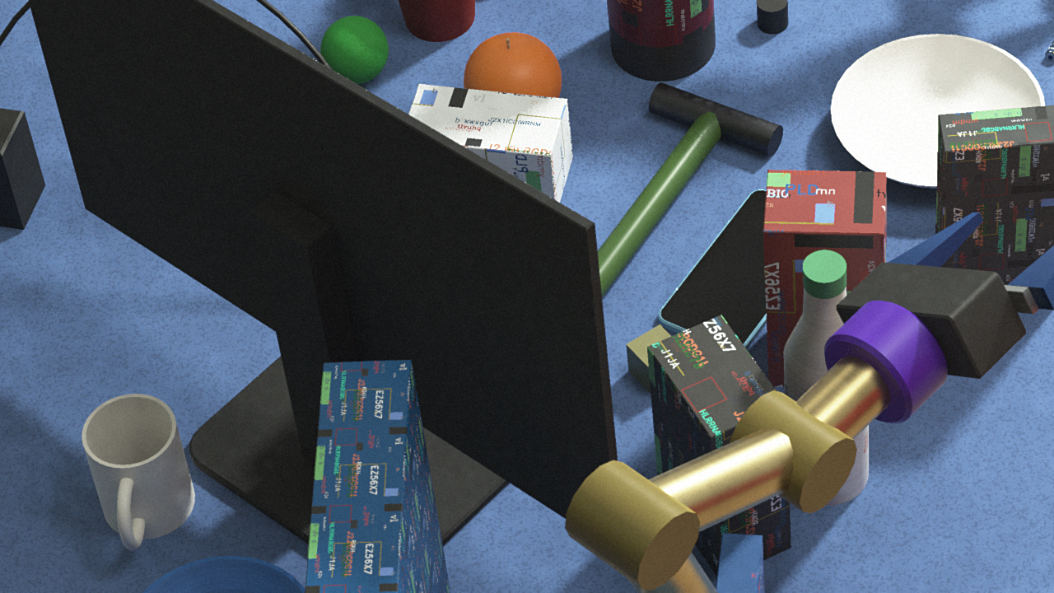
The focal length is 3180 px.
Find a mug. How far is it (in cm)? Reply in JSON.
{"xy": [138, 467], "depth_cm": 230.5}
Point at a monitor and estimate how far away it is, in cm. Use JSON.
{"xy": [338, 252], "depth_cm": 220.1}
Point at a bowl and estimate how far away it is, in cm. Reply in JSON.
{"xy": [912, 95], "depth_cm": 259.9}
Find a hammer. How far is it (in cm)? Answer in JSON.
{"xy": [680, 166], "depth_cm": 254.1}
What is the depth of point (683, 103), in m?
2.585
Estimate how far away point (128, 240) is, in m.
2.569
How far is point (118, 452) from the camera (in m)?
2.386
